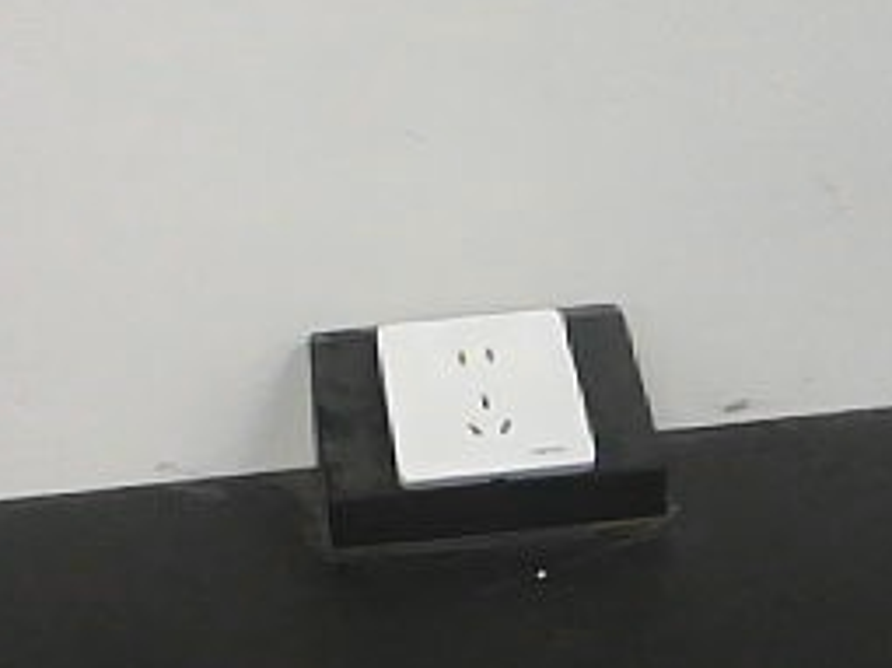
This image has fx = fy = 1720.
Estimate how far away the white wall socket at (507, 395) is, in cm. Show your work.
Physical size ≈ 8.5 cm
Opposite edges: (387, 408), (579, 388)
Size in the image = √((579 − 387)² + (408 − 388)²) = 193 px
Depth = focal length × physical size / size in the image = 1720 × 8.5 / 193 = 75.8 cm
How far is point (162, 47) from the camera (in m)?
0.746
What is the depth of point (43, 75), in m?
0.747
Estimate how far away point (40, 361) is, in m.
0.798
